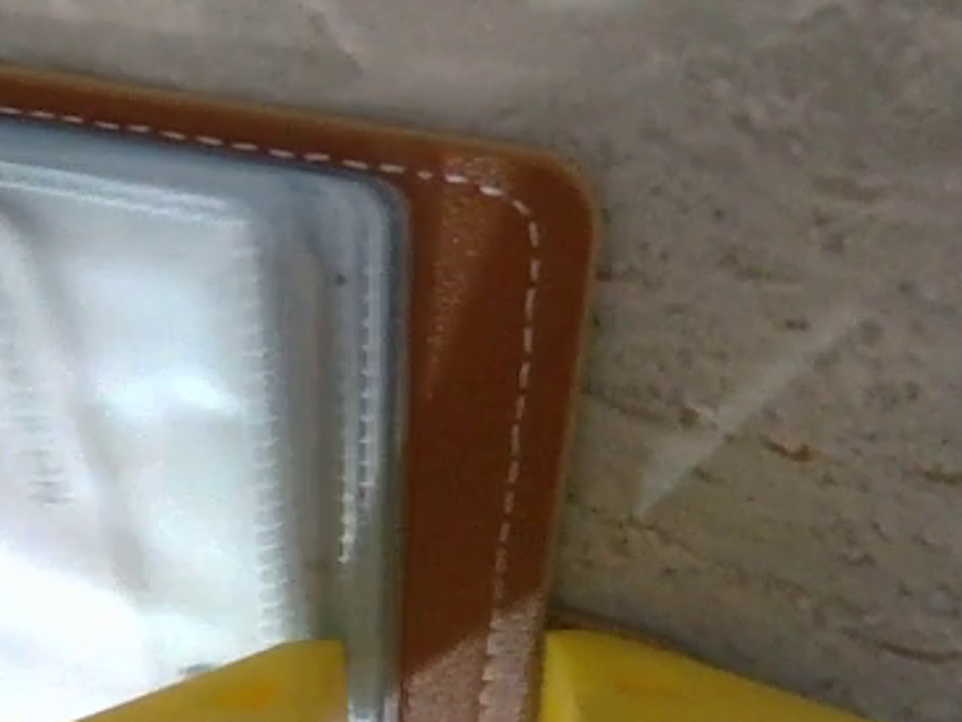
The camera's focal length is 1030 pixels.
Question: Can you tell me the distance from the gripper's fingers to the leather cover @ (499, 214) in centimetres? Reply in plain English.
Answer: The leather cover is 4.5 cm away.

